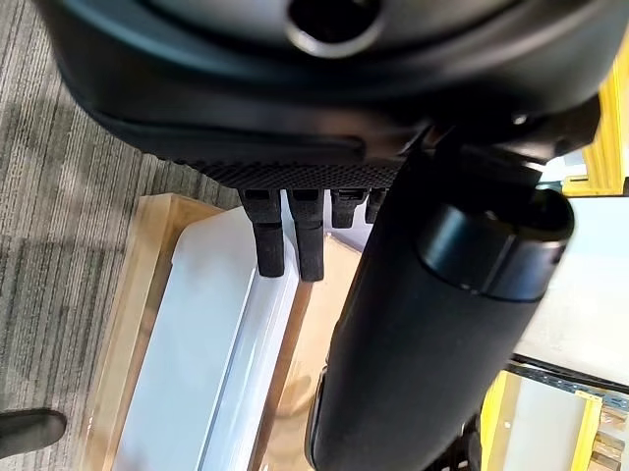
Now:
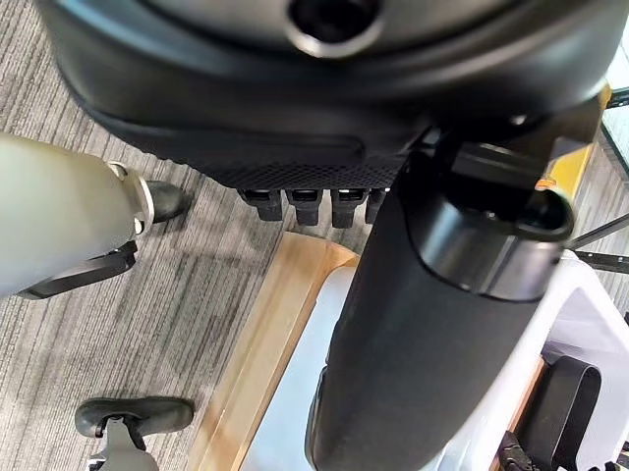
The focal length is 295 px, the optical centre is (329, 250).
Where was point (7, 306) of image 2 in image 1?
out of view
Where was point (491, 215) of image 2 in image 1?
on the gripper
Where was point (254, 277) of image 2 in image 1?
[110, 254]
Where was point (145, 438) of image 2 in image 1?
[8, 460]
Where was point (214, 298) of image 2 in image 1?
[61, 286]
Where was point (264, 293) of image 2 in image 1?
[127, 271]
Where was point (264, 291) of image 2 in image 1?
[127, 269]
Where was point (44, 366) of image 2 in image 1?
out of view
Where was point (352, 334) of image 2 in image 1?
on the gripper
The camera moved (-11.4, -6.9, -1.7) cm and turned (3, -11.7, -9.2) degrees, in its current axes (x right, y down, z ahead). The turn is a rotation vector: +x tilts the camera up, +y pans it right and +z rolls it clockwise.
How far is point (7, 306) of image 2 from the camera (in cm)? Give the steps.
Match in image 1: out of view, so can't triangulate
Estimated depth: about 44.7 cm
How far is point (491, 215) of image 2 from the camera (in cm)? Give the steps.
Match in image 1: it moves with the camera, so can't triangulate
Estimated depth: about 4.6 cm
